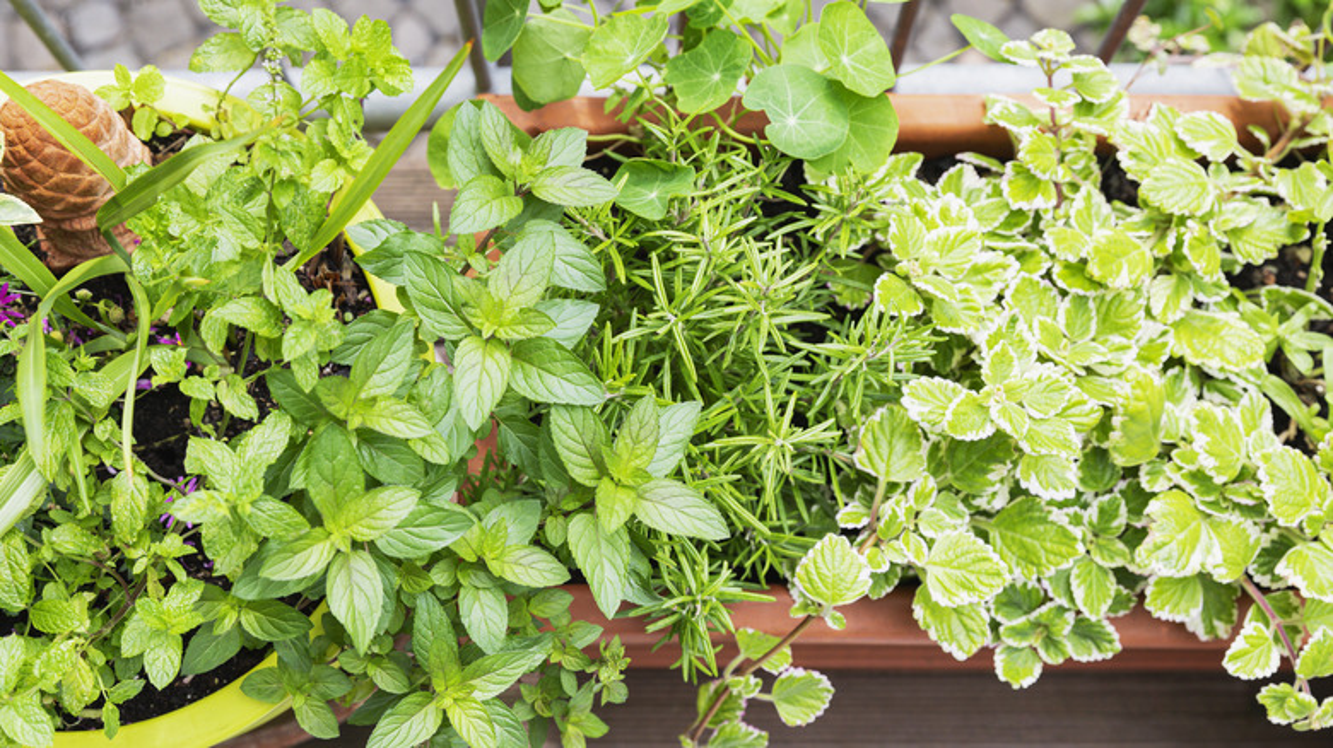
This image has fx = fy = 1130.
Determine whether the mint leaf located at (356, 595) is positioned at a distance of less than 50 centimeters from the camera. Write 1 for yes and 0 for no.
1

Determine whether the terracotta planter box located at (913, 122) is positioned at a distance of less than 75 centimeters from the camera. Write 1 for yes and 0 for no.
1

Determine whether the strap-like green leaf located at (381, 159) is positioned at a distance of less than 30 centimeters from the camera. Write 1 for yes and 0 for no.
0

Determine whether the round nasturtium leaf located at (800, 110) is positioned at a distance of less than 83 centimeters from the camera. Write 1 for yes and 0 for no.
1

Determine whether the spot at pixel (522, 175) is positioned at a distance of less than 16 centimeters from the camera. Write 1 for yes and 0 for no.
0

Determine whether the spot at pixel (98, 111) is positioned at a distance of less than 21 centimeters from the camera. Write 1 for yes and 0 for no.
0

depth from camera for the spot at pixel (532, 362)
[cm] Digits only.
36.9

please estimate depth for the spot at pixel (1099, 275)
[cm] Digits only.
48.2

